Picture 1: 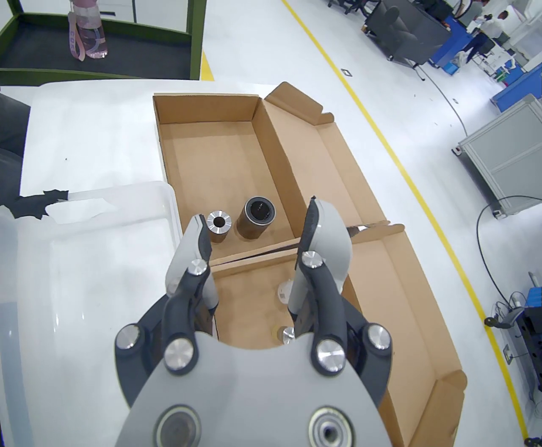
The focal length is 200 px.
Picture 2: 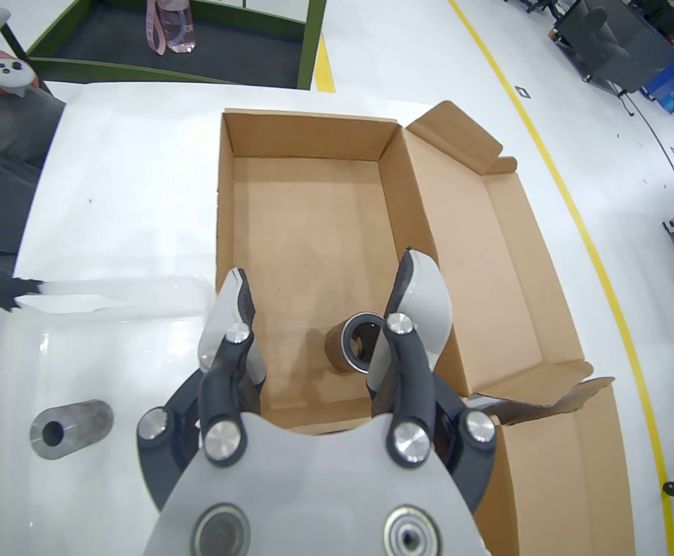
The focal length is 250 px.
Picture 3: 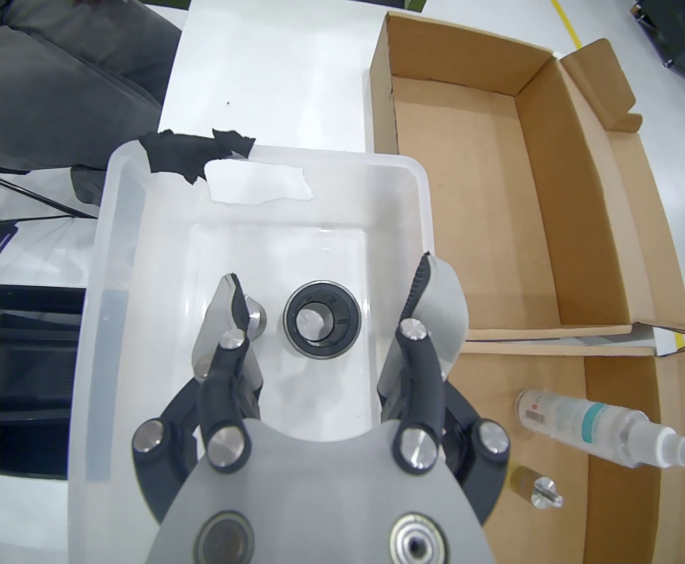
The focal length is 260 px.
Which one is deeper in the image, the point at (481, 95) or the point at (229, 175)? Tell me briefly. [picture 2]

That would be the point at (481, 95).

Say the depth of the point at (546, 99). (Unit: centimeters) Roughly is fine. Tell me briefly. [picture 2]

Depth: 176 cm.

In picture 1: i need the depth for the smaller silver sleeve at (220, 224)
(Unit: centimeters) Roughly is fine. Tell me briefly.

Looks like 32 cm.

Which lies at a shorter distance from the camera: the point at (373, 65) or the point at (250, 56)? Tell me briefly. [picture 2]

It looks like the point at (250, 56) is nearer.

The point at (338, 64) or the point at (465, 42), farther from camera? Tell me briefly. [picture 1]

Probably the point at (465, 42).

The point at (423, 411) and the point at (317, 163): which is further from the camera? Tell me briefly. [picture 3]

I think the point at (317, 163).

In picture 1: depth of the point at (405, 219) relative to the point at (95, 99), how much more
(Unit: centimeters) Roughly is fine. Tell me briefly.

104 cm.

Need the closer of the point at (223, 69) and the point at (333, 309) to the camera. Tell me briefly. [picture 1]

It looks like the point at (333, 309) is nearer.

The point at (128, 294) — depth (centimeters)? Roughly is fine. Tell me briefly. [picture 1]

Looks like 29 cm.

